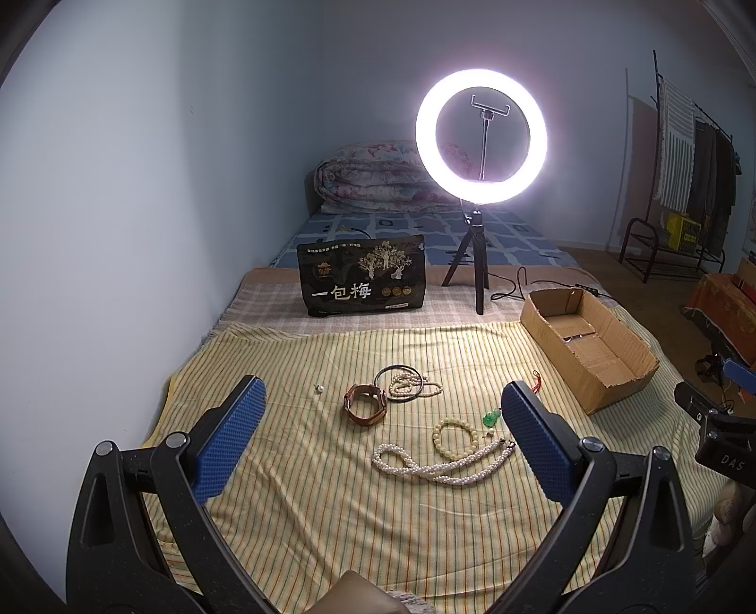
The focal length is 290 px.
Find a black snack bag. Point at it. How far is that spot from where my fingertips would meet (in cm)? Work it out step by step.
Where the fingertips would meet: pixel (378, 374), depth ~ 13.1 cm
Black snack bag: pixel (350, 276), depth ~ 54.4 cm
Ahead = object depth - fingertip depth = 54.4 - 13.1 = 41.3 cm
Right of the fingertips ~ -5.4 cm
Down from the fingertips ~ -7.7 cm
Straight-line distance = sqrt(ahead**2 + right**2 + down**2) = sqrt(41.3**2 + (-5.4)**2 + (-7.7)**2) = 42.4 cm
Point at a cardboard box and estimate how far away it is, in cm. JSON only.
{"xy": [605, 363], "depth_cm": 40.1}
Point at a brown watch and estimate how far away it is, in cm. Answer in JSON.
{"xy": [371, 391], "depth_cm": 39.2}
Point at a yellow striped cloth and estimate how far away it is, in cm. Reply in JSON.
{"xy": [305, 510], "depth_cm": 24.8}
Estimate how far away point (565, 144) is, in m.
1.486
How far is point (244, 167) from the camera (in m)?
0.639
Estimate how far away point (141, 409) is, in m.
0.299
